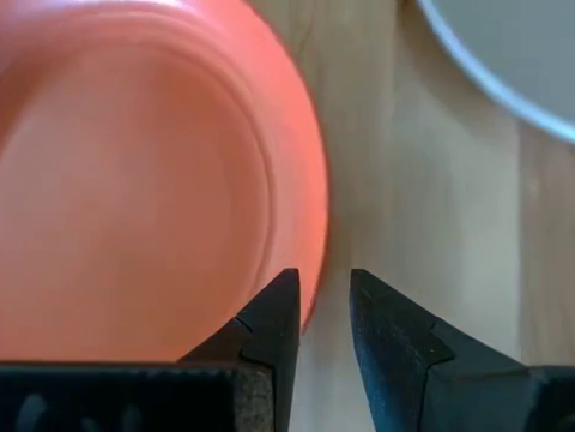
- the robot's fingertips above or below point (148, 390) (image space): Above.
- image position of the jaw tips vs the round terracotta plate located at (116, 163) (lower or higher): Lower.
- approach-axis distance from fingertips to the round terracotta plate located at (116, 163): 6.2cm.
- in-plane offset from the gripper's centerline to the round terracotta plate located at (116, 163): 8.4cm to the left, then 2.2cm up.
